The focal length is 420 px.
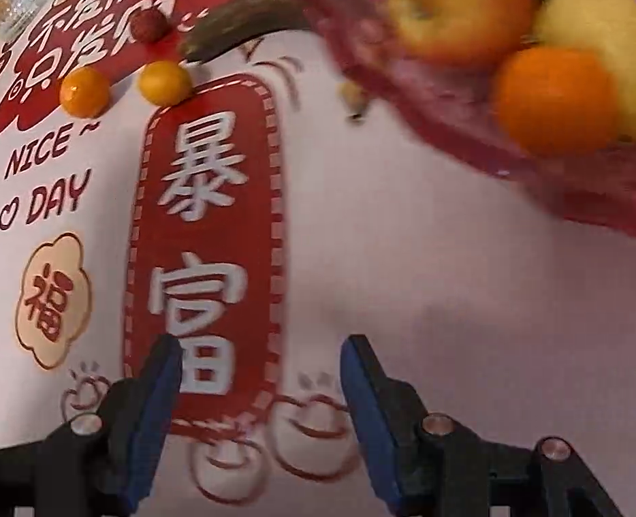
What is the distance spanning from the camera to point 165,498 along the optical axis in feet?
0.554

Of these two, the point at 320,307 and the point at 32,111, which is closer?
the point at 320,307

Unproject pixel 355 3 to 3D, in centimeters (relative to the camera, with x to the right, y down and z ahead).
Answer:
(2.0, -11.0, 15.8)

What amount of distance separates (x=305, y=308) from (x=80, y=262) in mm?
152

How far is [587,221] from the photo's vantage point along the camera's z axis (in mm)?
94

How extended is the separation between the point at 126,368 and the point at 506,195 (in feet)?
0.674

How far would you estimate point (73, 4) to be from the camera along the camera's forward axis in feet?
1.263

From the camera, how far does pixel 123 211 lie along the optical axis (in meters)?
0.232

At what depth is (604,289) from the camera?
0.482 feet

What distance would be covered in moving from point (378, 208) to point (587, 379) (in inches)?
4.74

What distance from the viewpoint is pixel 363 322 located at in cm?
17.3

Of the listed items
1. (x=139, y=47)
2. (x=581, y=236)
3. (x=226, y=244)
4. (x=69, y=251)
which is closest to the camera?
(x=581, y=236)

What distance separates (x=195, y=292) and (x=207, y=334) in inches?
0.90

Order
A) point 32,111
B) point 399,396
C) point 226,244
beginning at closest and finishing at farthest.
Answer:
point 399,396 → point 226,244 → point 32,111

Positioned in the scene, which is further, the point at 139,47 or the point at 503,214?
the point at 139,47

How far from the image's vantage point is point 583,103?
10.5cm

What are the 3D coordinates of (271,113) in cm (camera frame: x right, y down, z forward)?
(-2.5, -8.1, 22.3)

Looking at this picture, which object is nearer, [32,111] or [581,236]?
[581,236]

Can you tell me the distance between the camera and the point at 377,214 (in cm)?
18.7

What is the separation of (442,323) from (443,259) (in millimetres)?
27

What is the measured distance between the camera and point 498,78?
122mm

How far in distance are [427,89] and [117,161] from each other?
20.7 centimetres

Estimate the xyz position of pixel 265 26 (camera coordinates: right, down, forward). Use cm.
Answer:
(-3.0, -14.9, 23.6)
